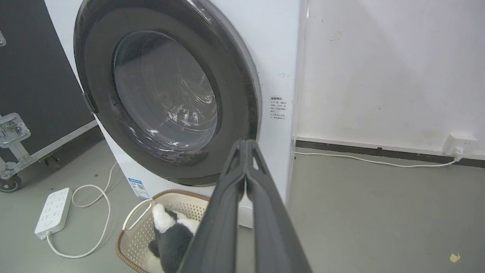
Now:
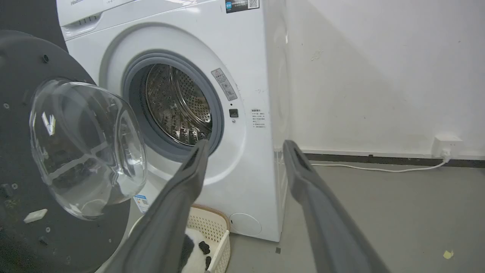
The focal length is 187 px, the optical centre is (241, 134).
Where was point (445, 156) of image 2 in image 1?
[457, 155]
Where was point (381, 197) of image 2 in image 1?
[388, 193]
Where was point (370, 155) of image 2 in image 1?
[379, 148]
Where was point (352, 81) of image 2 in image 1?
[373, 67]
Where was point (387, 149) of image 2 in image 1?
[397, 143]
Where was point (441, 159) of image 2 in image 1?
[453, 157]
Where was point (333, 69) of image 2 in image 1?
[353, 53]
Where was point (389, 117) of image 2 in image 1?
[405, 110]
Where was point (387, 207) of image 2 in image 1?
[394, 204]
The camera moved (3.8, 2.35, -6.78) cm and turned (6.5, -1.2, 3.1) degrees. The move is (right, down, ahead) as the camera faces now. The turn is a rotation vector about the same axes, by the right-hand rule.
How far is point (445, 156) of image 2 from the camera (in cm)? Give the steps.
In image 1: (457, 155)
Lens distortion: too large to triangulate
Depth by eye: about 78.3 cm
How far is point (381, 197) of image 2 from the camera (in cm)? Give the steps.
In image 1: (388, 193)
Lens distortion: small
Corrected for the turn = (388, 193) rotated by (-6.5, 1.2, -3.1) degrees = (405, 210)
Disparity in x = 405 - 381 = 24 px
Pixels from centre = 405 - 241 = 164 px
Depth = (focal length * move right - pixels from centre * move ahead) / disparity = (187 * 3.8 - 164 * (-6.78)) / 24 = (710.6 - (-1111.92)) / 24 = 1822.52 / 24 = 75.9 cm
